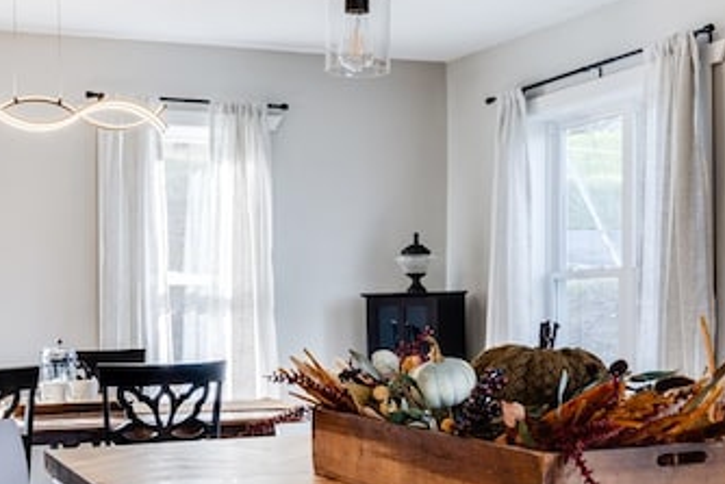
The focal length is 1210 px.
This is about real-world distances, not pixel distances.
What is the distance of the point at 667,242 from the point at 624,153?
2.28ft

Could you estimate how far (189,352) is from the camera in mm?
6031

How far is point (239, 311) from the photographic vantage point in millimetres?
6056

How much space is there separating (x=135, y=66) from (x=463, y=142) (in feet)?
5.81

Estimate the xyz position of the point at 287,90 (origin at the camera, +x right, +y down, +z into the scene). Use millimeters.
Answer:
(-387, -783, 6345)

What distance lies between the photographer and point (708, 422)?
4.76 feet

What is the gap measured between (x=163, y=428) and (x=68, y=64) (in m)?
2.57

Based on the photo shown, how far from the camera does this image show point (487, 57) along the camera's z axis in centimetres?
633

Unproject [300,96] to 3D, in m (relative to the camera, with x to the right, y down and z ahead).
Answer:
(-0.32, -0.75, 6.38)

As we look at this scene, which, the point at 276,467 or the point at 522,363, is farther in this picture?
the point at 276,467

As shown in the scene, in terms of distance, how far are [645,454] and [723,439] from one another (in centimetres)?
13

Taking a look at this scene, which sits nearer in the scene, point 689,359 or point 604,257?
point 689,359

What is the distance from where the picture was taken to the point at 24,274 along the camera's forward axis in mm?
5788

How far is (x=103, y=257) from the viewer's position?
230 inches

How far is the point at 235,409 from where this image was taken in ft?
14.5

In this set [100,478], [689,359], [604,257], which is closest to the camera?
[100,478]

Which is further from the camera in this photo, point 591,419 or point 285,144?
point 285,144

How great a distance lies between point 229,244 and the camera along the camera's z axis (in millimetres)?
6075

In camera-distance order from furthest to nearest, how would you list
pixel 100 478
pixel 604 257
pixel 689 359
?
pixel 604 257, pixel 689 359, pixel 100 478

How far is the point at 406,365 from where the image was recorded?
1755 mm

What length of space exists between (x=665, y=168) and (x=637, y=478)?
3.50 m

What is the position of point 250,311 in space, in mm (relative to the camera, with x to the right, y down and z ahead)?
(-558, 348, 6059)

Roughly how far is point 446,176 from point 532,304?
1.16 m
